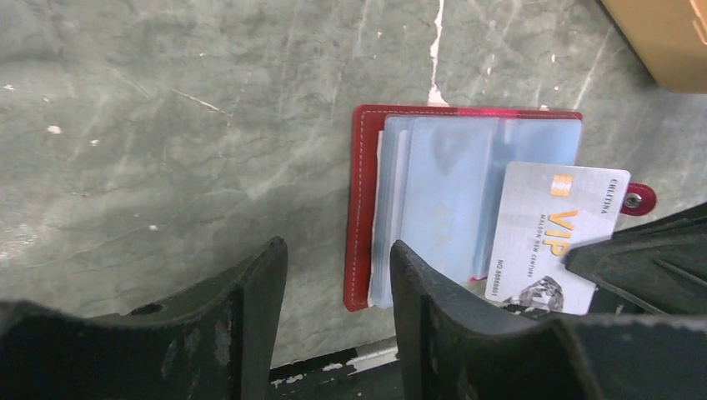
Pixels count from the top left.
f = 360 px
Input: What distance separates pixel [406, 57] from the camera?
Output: 6.5 in
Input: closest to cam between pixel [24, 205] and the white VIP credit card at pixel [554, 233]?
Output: pixel [24, 205]
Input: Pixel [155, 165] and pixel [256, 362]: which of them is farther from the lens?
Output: pixel [155, 165]
